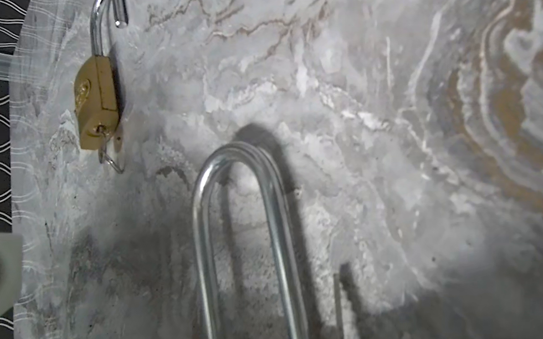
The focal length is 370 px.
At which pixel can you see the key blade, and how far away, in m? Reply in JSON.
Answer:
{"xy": [338, 316], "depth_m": 0.105}

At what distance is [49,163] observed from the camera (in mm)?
448

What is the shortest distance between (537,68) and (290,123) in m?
0.07

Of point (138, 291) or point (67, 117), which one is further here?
point (67, 117)

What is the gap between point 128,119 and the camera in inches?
9.90

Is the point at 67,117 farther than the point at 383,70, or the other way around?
the point at 67,117

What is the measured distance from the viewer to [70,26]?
37.9cm

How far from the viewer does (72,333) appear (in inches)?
14.30

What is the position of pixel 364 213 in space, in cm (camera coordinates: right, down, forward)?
(2.6, 1.1, 9.8)

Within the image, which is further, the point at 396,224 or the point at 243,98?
the point at 243,98

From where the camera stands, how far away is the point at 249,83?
0.474 ft

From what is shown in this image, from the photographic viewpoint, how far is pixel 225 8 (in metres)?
0.16

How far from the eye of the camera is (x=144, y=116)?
230 mm

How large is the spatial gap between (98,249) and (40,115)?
0.860 feet

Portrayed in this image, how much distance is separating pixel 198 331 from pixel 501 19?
0.534 feet

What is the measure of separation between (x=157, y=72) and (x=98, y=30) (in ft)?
0.33

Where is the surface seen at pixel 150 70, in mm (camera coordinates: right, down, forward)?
(-63, -50, 223)

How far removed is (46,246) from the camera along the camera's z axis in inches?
18.04
